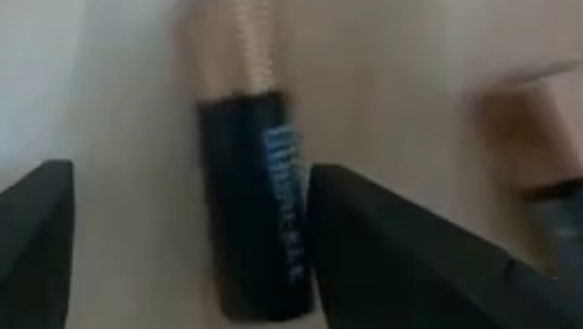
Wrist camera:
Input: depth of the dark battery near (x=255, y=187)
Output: Depth: 108 millimeters.
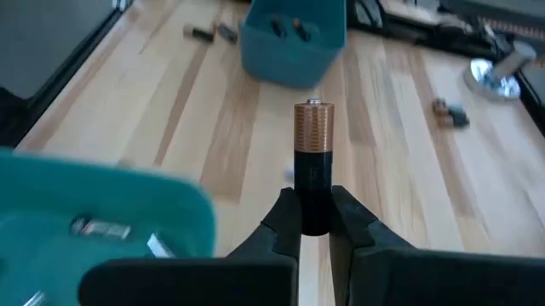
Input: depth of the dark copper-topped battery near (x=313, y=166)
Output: Depth: 95 millimeters.
